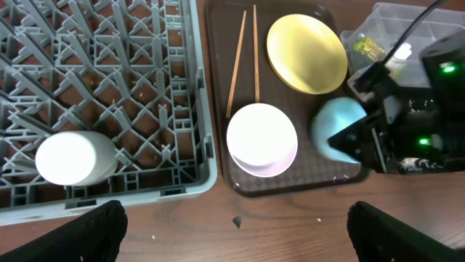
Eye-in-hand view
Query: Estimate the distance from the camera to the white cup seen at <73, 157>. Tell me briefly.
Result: Close to 24.9cm.
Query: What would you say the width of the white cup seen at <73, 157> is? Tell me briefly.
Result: 5.9cm, roughly.
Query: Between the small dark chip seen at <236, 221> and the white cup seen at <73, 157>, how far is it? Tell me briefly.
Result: Around 24.8cm, point to point.
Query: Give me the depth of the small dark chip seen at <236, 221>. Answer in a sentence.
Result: I'd estimate 37.9cm.
